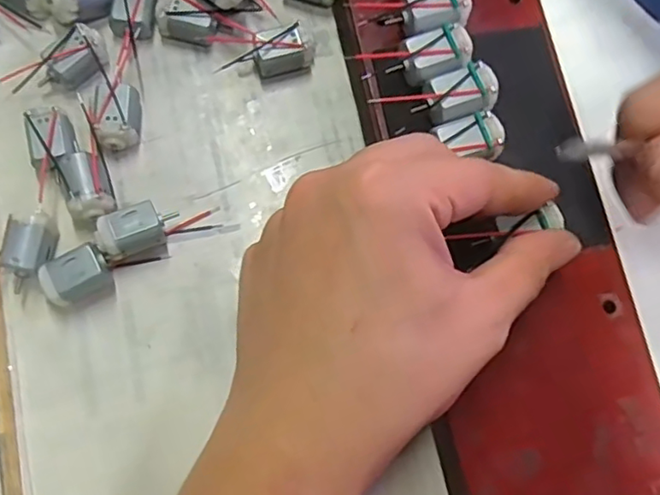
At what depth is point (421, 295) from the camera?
0.172 m

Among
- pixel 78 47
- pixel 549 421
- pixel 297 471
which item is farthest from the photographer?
pixel 78 47

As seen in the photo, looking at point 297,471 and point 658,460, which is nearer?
point 297,471

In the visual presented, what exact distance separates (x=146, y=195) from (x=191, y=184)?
0.068 feet

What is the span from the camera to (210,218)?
26.3 centimetres

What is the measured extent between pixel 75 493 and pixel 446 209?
0.180 m

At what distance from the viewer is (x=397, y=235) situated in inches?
6.71

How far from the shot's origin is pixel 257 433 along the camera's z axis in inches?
6.70

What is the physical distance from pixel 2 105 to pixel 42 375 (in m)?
0.125

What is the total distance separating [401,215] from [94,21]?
0.189 meters

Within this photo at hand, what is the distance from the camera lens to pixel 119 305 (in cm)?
24.8

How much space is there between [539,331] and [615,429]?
4.5 centimetres

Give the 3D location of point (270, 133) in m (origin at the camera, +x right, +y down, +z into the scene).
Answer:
(-0.028, -0.053, 0.276)

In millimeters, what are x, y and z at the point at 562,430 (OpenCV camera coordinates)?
(87, 69, 227)

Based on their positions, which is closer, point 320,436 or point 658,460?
point 320,436

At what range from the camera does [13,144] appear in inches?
10.22

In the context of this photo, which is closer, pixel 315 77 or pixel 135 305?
pixel 135 305

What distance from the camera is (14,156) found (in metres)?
0.258

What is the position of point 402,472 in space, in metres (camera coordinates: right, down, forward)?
(0.030, 0.093, 0.243)

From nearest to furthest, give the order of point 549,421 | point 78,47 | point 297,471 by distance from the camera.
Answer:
point 297,471, point 549,421, point 78,47

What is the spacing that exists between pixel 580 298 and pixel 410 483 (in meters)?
0.101

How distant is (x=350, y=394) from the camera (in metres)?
0.164

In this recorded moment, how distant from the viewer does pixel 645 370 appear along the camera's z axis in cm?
24.0
